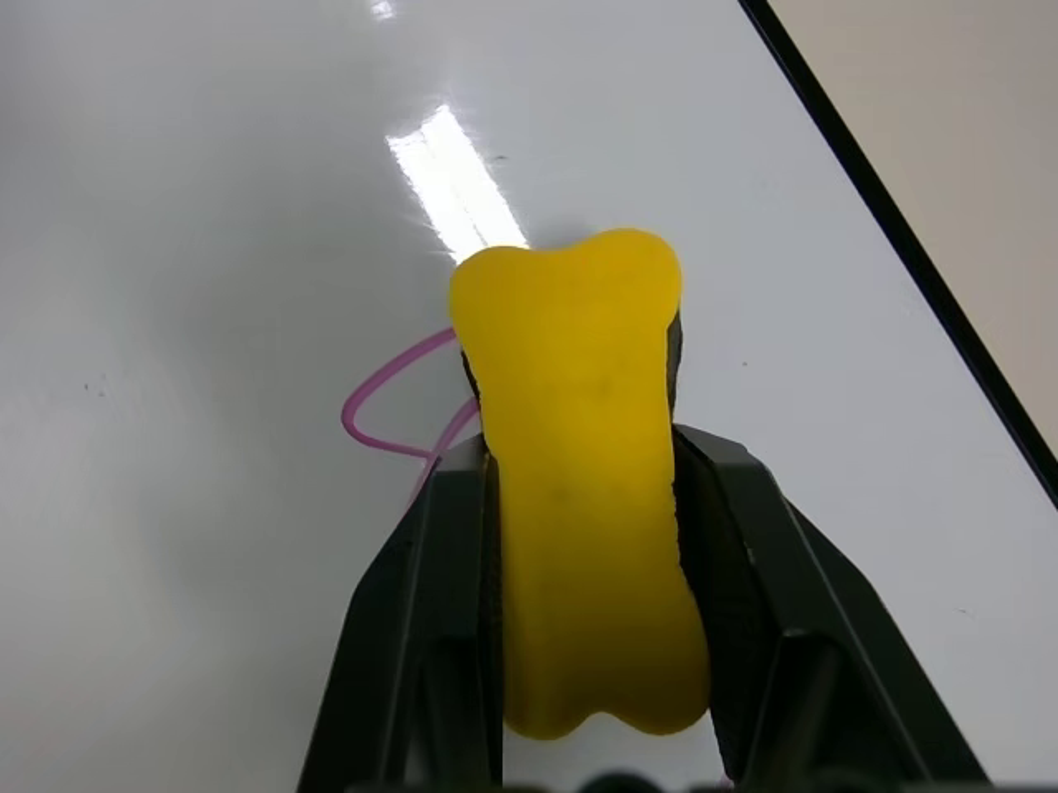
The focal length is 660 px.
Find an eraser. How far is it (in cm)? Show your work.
Position in the image: (582, 498)
Edge pixels: (563, 248), (595, 712)
Span in the image = √((595 - 563)² + (712 - 248)²) = 465 px
True span ≈ 6.1 cm
Depth = focal length × true span / span in the image = 660 × 6.1 / 465 = 8.7 cm
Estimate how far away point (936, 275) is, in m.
0.129
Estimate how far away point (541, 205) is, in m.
0.130
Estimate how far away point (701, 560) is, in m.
0.078
